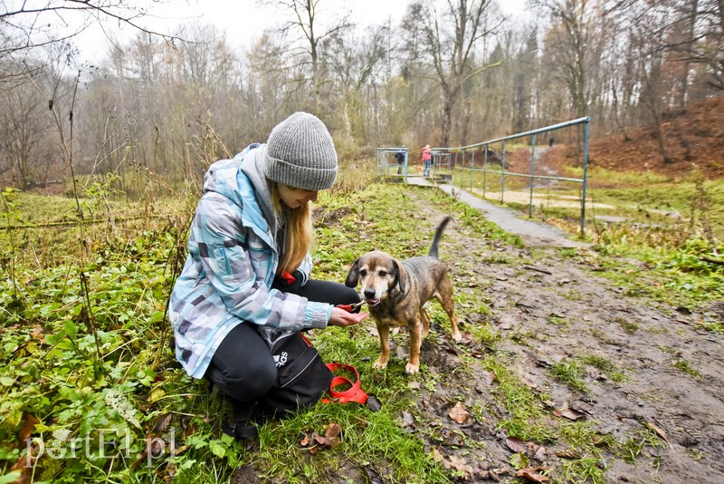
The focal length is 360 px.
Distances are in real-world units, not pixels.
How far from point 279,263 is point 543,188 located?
14.1 m

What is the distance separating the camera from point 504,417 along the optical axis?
237cm

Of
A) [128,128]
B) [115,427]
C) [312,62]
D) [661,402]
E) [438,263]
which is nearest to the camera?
[115,427]

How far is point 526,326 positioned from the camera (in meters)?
3.53

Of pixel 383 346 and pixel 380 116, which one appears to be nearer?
pixel 383 346

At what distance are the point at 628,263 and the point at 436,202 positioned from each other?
6368 millimetres

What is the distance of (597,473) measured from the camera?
6.41ft

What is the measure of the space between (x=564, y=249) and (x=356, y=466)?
16.9 ft

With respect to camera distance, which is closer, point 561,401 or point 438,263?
point 561,401

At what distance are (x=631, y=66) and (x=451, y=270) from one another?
74.0 feet

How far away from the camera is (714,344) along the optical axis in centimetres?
312

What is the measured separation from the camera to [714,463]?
1.99 meters

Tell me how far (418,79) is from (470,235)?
26202 millimetres

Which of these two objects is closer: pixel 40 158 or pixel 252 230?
pixel 252 230

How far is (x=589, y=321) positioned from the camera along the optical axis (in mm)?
3602

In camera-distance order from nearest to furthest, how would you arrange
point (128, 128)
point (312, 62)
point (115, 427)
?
point (115, 427), point (128, 128), point (312, 62)

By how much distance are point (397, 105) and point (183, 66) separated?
14.6 metres

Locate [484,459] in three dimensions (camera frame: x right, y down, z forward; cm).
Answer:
(69, 123, 205)

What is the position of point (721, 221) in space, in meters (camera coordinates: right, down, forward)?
(7.61, -0.43, 7.70)

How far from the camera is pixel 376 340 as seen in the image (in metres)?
3.30

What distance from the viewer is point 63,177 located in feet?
20.9

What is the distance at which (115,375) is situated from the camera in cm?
214

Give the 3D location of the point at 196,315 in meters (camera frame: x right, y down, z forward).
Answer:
(-0.92, 0.41, 2.03)
